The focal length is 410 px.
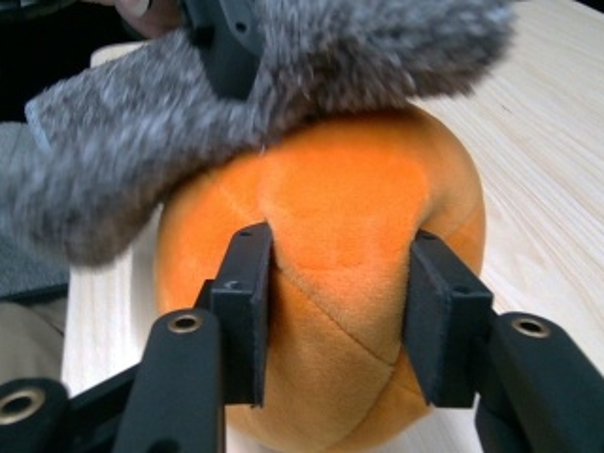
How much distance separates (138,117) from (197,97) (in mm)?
19

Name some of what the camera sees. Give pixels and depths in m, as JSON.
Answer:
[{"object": "orange plush ball", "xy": [336, 248], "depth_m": 0.089}]

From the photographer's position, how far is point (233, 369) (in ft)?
0.236

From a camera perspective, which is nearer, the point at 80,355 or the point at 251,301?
the point at 251,301

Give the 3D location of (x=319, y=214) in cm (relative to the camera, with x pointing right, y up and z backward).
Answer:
(0.5, 0.3, -10.8)

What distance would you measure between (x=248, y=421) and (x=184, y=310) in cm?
4.4

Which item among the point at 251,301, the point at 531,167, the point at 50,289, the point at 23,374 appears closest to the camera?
the point at 251,301

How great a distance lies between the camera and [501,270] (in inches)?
9.17

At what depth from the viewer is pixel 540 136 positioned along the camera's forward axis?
0.325 meters

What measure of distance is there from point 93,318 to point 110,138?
0.127 m

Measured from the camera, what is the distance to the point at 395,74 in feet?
0.315

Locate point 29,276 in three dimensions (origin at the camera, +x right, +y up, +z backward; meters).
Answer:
(-0.701, -0.129, -1.031)

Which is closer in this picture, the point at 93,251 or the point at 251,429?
the point at 251,429

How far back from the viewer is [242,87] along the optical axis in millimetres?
106

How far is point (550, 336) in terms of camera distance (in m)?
0.065

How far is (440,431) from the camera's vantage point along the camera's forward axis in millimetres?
174

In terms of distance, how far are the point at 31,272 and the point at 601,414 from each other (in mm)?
1239

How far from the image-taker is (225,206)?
0.383ft
